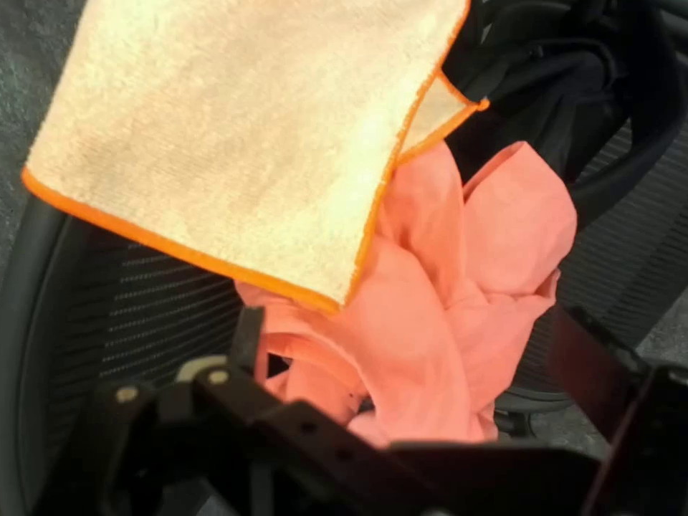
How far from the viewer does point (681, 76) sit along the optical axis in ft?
1.533

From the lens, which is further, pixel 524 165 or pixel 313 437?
pixel 524 165

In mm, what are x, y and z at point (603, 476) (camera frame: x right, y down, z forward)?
(38, 32, 81)

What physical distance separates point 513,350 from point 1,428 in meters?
0.287

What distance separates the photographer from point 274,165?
214 millimetres

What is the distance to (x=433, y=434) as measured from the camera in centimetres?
27.7

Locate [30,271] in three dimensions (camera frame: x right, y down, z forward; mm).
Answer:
(-126, 6, 202)

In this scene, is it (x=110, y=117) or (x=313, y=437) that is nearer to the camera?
(x=313, y=437)

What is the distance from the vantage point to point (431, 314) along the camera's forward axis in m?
0.269

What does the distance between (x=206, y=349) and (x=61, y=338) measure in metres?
0.117

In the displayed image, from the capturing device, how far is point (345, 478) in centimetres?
8.0

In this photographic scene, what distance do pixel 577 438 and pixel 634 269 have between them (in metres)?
0.901

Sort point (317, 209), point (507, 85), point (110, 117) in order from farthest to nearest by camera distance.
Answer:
point (507, 85)
point (317, 209)
point (110, 117)

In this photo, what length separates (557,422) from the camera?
144.9 centimetres

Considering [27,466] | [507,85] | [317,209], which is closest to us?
[317,209]

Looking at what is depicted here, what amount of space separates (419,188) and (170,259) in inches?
5.05

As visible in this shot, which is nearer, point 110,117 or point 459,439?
point 110,117

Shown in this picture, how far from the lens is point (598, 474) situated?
0.276ft

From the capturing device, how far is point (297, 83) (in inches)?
8.40

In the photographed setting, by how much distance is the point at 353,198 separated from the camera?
22.8cm

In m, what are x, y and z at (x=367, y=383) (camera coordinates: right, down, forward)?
(0.011, 0.062, 0.264)

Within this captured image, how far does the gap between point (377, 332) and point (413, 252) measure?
4.7 centimetres

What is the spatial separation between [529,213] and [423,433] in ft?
0.420
